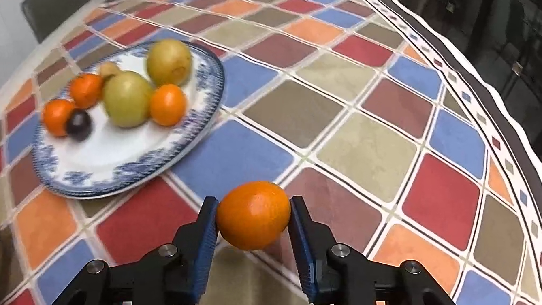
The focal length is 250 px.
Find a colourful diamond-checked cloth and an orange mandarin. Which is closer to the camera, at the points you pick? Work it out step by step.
Colourful diamond-checked cloth: pixel (331, 101), depth ≈ 21.7 cm
Orange mandarin: pixel (254, 215), depth ≈ 9.6 cm
Depths: 9.6 < 21.7
Closer to the camera: orange mandarin
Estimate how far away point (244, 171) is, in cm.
17.3
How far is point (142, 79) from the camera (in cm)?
19.2
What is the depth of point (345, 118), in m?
0.203
